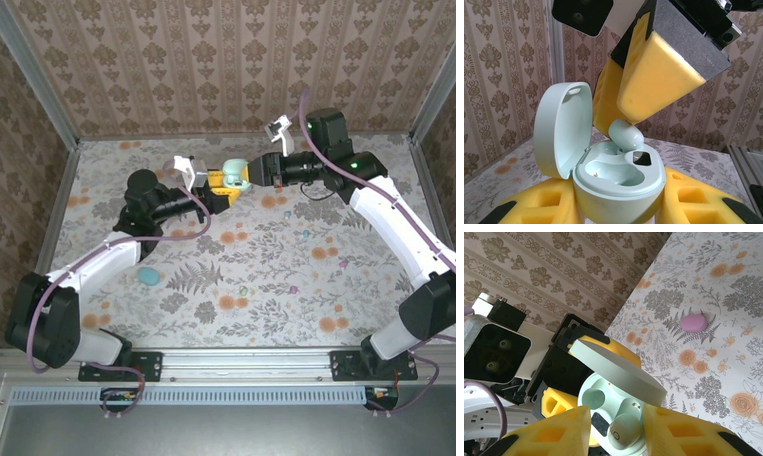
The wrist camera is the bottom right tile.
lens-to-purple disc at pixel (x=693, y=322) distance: 0.429 meters.
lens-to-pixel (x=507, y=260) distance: 0.550 meters.
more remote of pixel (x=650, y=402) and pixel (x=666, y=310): Pixel (x=666, y=310).
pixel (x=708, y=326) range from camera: 0.426 meters.
